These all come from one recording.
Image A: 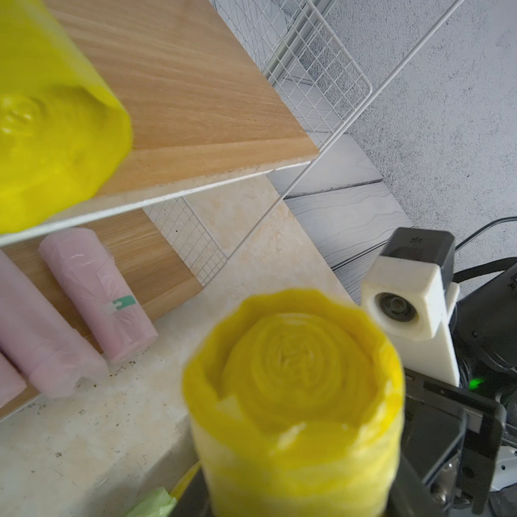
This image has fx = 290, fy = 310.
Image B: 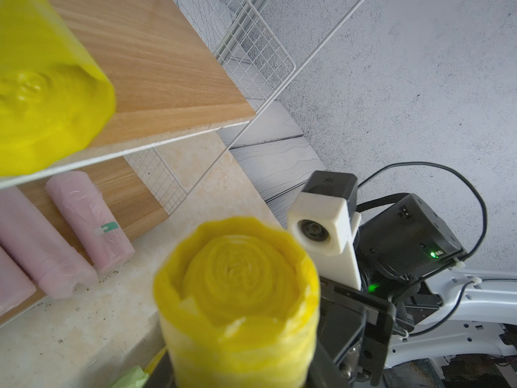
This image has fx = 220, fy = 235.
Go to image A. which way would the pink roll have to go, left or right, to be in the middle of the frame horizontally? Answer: right
